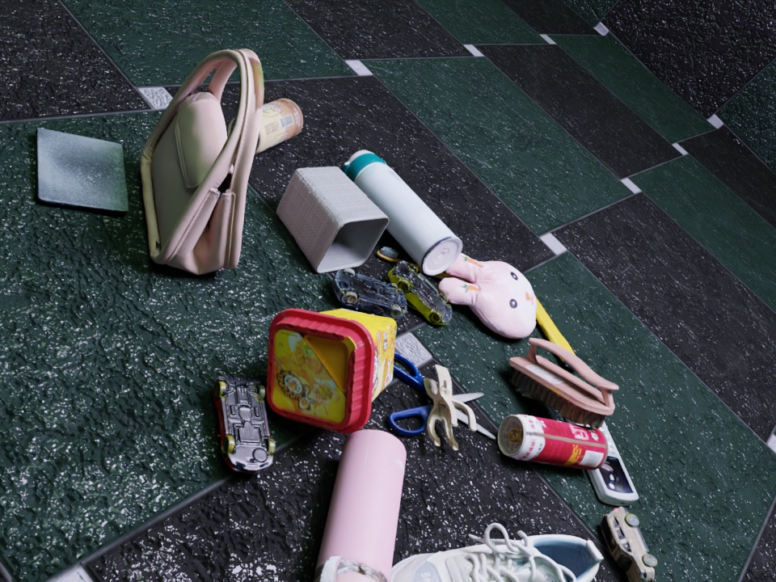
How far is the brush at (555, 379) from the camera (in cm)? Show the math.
Opposite edges: (511, 357), (609, 415)
Real size parallel to the image plane ≈ 14.4 cm
Size in the image = √((609 - 511)² + (415 - 357)²) = 114 px
Focal length ≈ 740 px
Depth = focal length · real size / size in the image = 740 · 14.4 / 114 = 93.5 cm
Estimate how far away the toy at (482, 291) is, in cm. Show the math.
Opposite edges: (448, 268), (535, 327)
Real size parallel to the image plane ≈ 15.0 cm
Size in the image = √((535 - 448)² + (327 - 268)²) = 105 px
Depth = focal length · real size / size in the image = 740 · 15.0 / 105 = 105.7 cm
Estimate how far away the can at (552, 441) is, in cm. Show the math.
Opposite edges: (498, 433), (607, 451)
Real size parallel to the image plane ≈ 13.5 cm
Size in the image = √((607 - 498)² + (451 - 433)²) = 110 px
Depth = focal length · real size / size in the image = 740 · 13.5 / 110 = 90.8 cm
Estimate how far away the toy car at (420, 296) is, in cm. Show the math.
Opposite edges: (394, 265), (447, 323)
Real size parallel to the image plane ≈ 10.5 cm
Size in the image = √((447 - 394)² + (323 - 265)²) = 79 px
Depth = focal length · real size / size in the image = 740 · 10.5 / 79 = 98.4 cm
